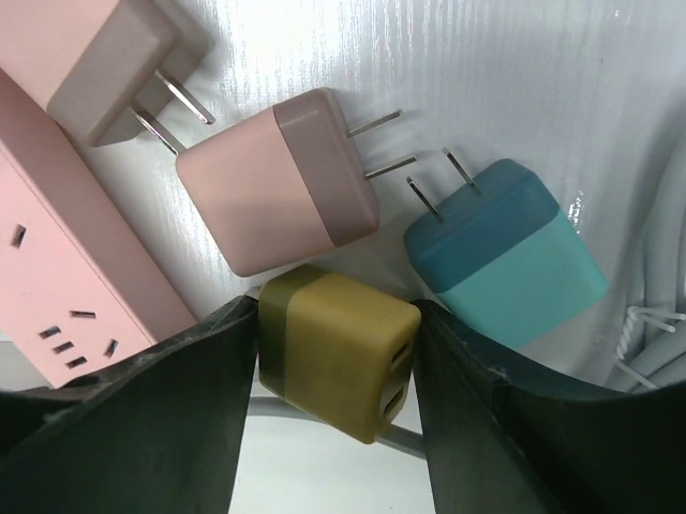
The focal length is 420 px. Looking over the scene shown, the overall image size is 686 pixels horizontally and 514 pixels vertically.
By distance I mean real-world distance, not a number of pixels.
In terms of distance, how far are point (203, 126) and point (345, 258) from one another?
0.062 metres

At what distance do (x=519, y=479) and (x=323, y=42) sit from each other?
116 millimetres

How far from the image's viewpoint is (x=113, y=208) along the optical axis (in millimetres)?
137

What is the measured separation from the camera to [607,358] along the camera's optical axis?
0.156m

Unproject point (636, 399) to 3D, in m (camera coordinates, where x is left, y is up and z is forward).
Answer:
(-0.029, -0.014, 0.040)

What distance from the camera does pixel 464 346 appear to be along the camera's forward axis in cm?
9.5

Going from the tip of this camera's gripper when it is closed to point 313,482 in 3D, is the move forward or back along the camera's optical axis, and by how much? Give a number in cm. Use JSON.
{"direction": "forward", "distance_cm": 3.9}

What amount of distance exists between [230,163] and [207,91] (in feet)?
0.108

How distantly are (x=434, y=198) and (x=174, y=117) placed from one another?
86mm

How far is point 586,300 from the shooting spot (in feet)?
0.395

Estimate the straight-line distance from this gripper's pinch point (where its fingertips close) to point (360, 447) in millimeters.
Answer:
71

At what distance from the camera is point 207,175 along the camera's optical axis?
0.112 meters

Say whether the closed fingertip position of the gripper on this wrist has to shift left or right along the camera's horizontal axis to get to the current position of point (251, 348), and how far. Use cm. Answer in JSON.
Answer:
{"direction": "left", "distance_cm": 2.6}

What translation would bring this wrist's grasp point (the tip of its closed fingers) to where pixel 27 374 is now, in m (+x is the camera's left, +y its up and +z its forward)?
(0.115, -0.027, 0.007)

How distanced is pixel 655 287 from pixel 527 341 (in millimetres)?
41

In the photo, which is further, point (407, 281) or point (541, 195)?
point (407, 281)

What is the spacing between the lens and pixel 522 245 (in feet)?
0.371

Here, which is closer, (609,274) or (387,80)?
(387,80)

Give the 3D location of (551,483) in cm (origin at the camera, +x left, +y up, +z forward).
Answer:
(-2.9, -3.1, 5.7)

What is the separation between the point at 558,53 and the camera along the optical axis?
11.9 cm

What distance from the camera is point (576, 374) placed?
6.30 inches

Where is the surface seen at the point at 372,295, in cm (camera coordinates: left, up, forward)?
(-0.9, -1.2, 12.2)

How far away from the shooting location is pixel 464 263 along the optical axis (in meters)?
0.117

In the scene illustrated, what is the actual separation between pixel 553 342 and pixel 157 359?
0.138m
